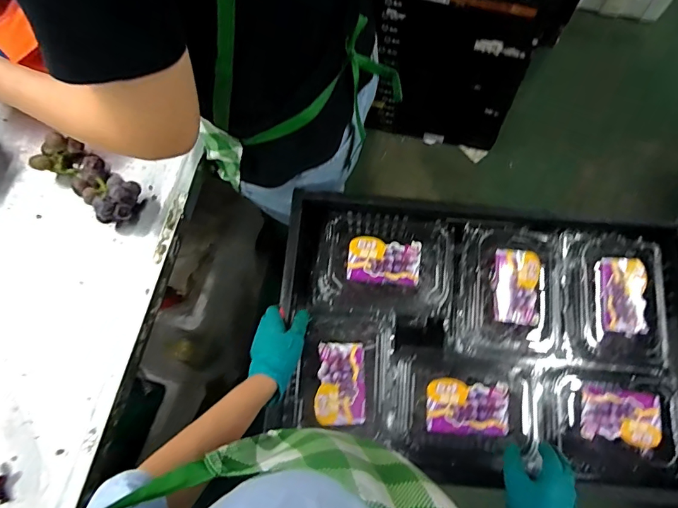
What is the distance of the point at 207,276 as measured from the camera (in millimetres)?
1101

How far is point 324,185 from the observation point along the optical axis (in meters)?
0.71

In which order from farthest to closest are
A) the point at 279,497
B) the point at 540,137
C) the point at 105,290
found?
the point at 540,137, the point at 105,290, the point at 279,497

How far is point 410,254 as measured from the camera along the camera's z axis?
0.65 meters

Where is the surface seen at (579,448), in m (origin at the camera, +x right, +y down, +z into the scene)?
(0.340, 0.275, 0.584)

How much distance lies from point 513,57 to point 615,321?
95.0cm

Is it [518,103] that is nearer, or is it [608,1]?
[518,103]

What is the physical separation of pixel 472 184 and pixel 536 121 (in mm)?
336

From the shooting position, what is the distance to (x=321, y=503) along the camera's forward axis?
26.0cm

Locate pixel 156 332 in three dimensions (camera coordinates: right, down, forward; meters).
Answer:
(-0.432, 0.190, 1.057)

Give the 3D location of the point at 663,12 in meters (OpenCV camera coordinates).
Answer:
(1.531, -1.135, 2.007)

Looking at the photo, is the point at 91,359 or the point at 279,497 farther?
the point at 91,359

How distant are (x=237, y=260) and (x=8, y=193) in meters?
0.49

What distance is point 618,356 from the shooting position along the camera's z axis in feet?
2.12

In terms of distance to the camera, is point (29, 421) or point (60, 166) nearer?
point (29, 421)

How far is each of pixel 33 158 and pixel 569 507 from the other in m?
0.87

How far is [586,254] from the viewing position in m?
0.67

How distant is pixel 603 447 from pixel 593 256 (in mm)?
292

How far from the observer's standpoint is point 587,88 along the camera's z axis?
1.96m

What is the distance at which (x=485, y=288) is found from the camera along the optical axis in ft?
2.19

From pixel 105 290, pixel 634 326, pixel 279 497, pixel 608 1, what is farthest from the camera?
pixel 608 1

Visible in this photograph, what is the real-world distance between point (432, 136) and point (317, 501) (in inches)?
64.84

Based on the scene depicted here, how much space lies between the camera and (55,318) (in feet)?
2.19
